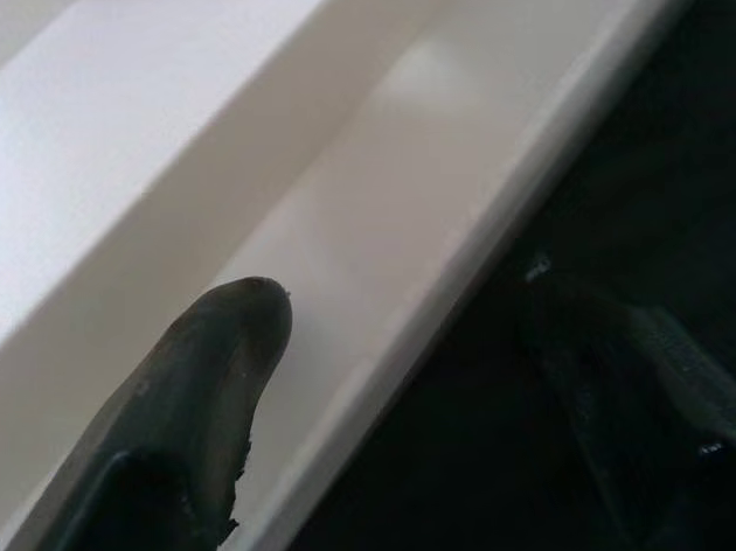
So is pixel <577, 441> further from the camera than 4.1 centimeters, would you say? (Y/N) Y.
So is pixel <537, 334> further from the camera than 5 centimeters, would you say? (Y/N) Y.
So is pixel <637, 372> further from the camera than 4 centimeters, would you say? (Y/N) Y.
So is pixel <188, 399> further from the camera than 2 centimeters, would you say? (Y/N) Y.
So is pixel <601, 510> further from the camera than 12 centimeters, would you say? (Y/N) N.
